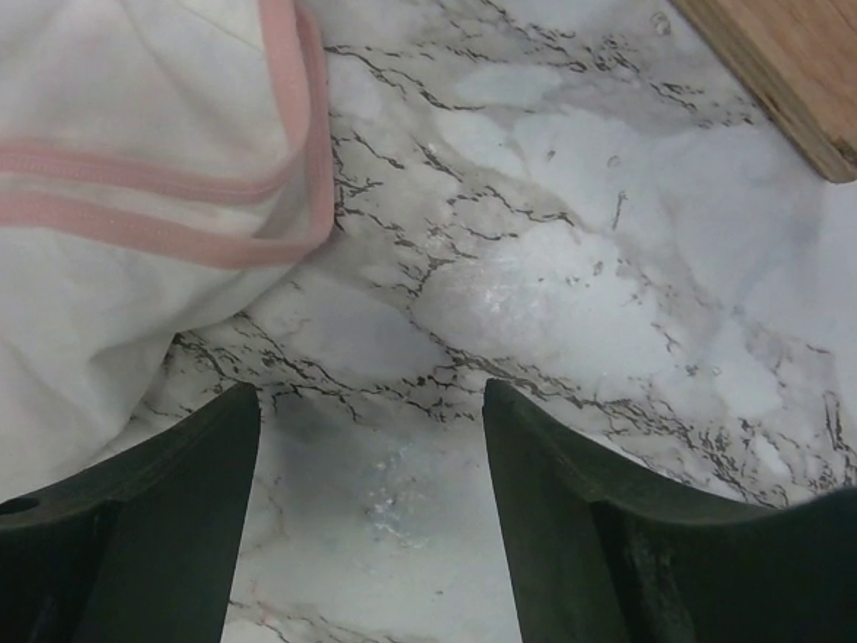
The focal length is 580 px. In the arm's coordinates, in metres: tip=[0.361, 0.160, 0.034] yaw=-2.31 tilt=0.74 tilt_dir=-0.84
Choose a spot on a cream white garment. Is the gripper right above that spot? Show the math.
Cream white garment: at (126, 173)
Spot straight below the gripper: (365, 377)
Offset right in the picture ≈ -0.059 m
Offset up in the picture ≈ 0.057 m
Picture right, in the arm's axes = (cos(yaw), sin(yaw)) = (cos(-2.31), sin(-2.31)) = (-0.674, -0.739)
Picture up, in the arm's axes = (-sin(yaw), cos(yaw)) = (0.739, -0.674)
Move = offset right × picture right + offset up × picture up = -0.059 × (-0.674, -0.739) + 0.057 × (0.739, -0.674) = (0.082, 0.005) m
Goal = tip + move = (0.361, 0.160) + (0.082, 0.005) = (0.443, 0.165) m
Distance to move = √(0.082² + 0.005²) = 0.082 m
Lined up (within 0.02 m)? 0.082 ≥ 0.02, so no
